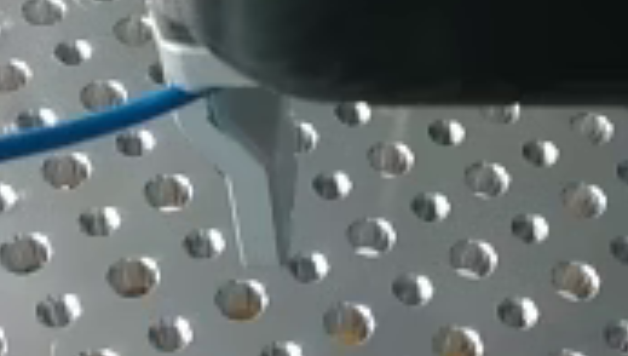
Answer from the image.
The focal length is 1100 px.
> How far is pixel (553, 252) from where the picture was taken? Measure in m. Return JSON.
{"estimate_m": 0.211}
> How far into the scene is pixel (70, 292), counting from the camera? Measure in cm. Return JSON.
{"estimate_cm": 20.1}
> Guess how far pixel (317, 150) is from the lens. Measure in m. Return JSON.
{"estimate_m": 0.224}
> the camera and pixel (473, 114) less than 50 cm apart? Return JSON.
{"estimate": true}
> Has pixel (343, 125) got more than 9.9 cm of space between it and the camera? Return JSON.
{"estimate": true}
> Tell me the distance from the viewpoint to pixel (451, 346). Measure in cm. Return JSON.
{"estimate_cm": 20.0}
